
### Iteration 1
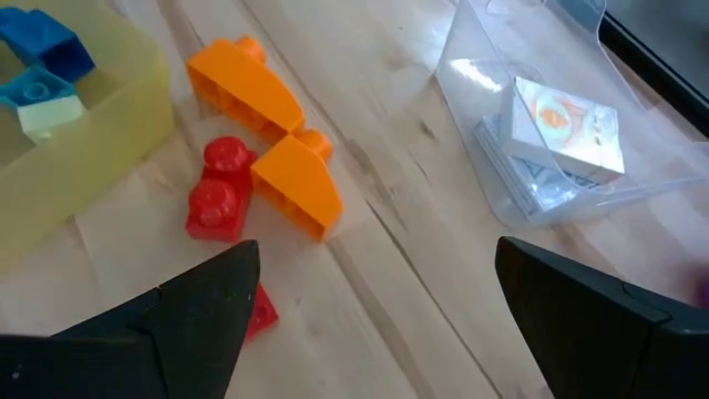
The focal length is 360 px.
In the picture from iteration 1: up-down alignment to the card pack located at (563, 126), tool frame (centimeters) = 0.9 up

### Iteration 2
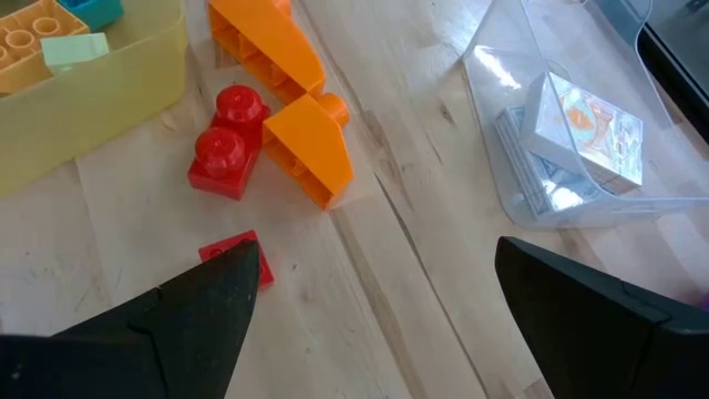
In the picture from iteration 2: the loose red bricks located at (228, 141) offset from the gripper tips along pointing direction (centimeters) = 10.5

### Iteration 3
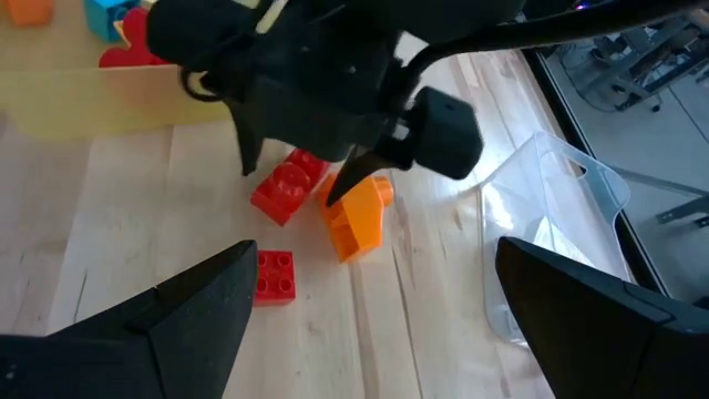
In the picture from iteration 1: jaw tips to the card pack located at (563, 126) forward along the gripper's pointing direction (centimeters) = 18.5
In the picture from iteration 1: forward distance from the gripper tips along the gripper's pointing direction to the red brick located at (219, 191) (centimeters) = 10.5
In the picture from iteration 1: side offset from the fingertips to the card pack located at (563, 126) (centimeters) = 15.1 right
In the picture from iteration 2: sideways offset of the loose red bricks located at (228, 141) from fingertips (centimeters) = 8.1 left
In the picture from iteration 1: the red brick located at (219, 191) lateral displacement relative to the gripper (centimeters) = 8.9 left
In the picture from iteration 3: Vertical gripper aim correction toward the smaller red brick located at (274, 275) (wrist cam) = down
